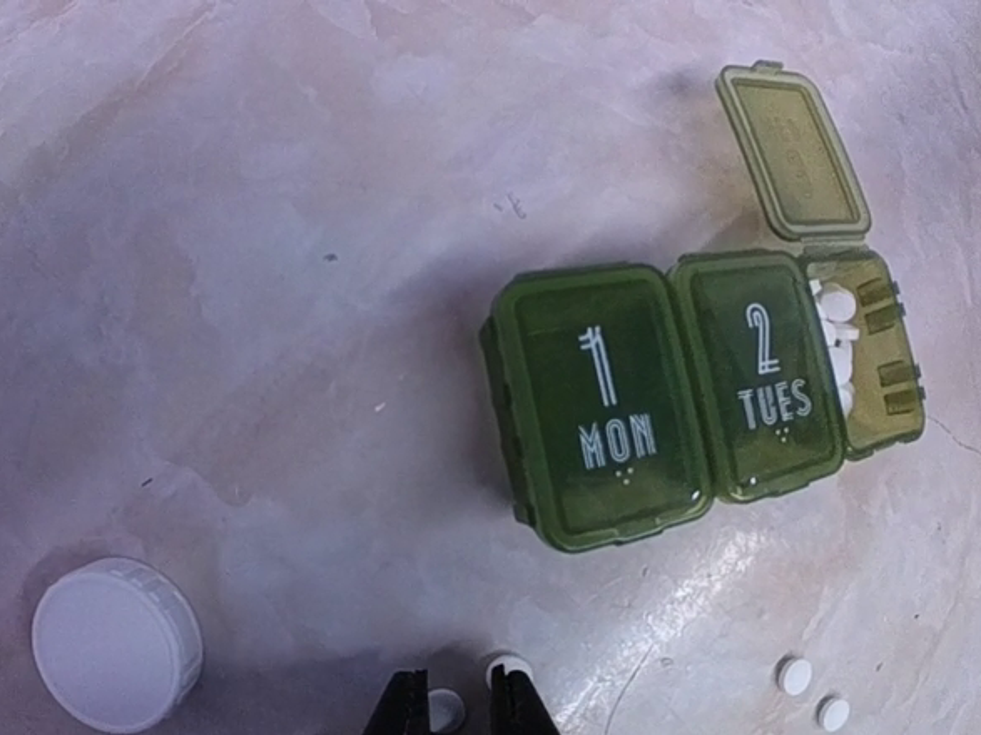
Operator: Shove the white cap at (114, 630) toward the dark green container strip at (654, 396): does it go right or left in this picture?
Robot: right
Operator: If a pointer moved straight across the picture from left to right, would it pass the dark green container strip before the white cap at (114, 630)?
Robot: no
